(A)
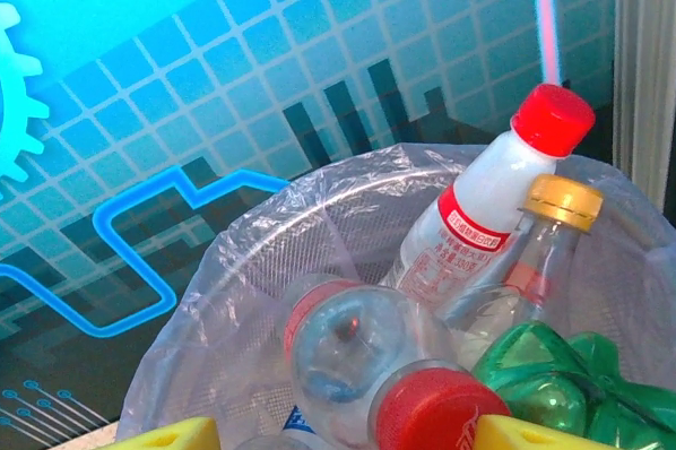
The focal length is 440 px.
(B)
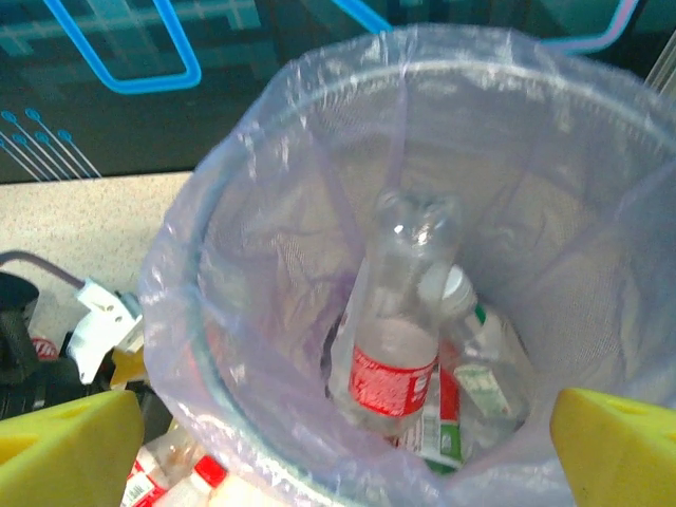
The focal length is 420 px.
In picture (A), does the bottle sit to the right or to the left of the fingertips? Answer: right
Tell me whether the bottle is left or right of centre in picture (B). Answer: right
